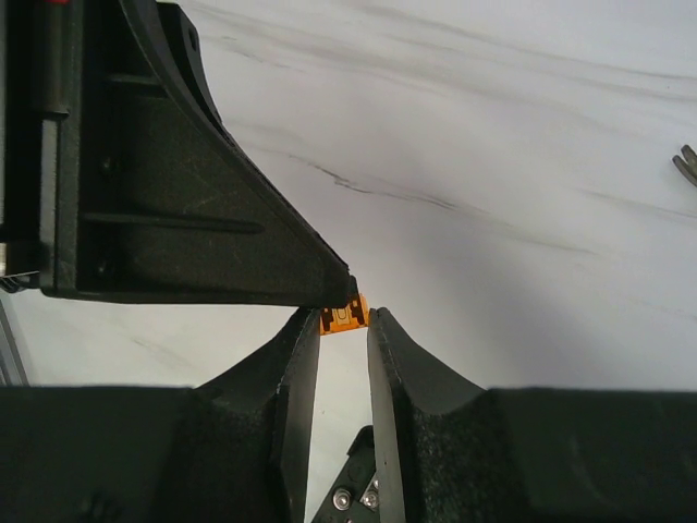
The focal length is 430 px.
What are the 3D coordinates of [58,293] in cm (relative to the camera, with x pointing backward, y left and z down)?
(-10.7, 7.4, 0.7)

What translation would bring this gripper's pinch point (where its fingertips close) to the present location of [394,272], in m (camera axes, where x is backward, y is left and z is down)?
(-0.155, -0.036, -0.012)

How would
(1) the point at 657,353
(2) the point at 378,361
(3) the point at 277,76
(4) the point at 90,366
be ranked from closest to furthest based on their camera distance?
(2) the point at 378,361 < (1) the point at 657,353 < (4) the point at 90,366 < (3) the point at 277,76

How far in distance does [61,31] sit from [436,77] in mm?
323

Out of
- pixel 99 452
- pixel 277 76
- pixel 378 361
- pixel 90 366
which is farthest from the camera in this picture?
pixel 277 76

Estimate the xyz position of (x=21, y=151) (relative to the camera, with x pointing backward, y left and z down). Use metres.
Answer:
(-0.101, 0.079, -0.027)

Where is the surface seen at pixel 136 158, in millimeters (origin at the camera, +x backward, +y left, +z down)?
(-114, 58, -28)

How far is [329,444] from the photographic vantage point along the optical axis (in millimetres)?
264

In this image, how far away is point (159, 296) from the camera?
0.116 meters

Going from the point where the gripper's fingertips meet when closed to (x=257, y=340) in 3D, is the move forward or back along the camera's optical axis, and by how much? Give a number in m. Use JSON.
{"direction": "forward", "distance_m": 0.146}

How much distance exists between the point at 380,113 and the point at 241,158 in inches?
10.56

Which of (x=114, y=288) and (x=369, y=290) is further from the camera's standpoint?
(x=369, y=290)

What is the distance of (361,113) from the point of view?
0.365 m

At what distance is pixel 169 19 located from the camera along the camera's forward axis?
15.3 centimetres

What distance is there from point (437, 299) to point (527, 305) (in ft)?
0.194

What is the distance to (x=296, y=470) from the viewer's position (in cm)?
7.6

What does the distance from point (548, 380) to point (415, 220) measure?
139 millimetres

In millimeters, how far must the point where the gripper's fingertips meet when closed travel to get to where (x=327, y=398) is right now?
143

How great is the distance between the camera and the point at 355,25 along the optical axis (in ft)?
1.346

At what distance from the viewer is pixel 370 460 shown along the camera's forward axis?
9.37 inches

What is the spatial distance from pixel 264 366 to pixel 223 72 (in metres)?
0.396

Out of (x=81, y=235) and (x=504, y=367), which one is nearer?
(x=81, y=235)

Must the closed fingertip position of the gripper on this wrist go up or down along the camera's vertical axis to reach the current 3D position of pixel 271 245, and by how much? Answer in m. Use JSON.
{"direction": "up", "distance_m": 0.023}

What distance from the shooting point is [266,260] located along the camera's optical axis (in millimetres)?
122

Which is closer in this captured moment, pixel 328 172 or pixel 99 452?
pixel 99 452

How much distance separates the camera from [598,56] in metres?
0.356

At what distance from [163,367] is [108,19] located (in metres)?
0.240
